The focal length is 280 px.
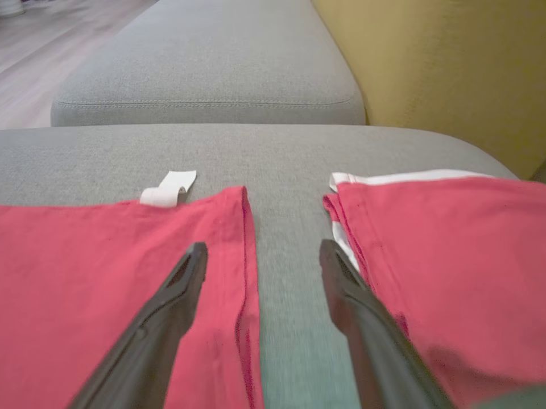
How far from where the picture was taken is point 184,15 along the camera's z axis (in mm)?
685

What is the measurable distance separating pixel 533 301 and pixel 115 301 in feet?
0.706

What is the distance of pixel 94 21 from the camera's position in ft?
6.891

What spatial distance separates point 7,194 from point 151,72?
0.334 m

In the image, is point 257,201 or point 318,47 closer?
point 257,201

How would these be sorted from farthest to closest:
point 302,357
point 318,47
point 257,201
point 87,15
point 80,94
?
point 87,15, point 318,47, point 80,94, point 257,201, point 302,357

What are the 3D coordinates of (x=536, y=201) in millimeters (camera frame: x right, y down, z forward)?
(169, -2, 183)

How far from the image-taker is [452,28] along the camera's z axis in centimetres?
36.1

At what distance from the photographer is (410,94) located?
0.431m

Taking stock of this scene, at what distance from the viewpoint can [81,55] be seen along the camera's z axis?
1.562 metres

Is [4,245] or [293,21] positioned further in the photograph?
[293,21]

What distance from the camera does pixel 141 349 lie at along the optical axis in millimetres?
66

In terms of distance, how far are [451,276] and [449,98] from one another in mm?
352

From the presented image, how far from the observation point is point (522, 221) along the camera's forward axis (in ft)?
0.574

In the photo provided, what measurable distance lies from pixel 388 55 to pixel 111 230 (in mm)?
470

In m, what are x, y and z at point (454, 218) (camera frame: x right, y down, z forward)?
(0.118, 0.010, 0.186)

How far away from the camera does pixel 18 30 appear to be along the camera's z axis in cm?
194.9

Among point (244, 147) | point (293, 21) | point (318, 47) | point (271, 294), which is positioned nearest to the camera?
point (271, 294)

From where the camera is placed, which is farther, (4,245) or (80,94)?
(80,94)

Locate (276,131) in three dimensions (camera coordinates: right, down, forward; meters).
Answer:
(0.004, -0.083, 0.328)

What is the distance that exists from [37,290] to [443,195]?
271mm

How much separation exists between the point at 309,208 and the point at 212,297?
103 mm

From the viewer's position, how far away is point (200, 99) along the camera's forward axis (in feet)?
1.472
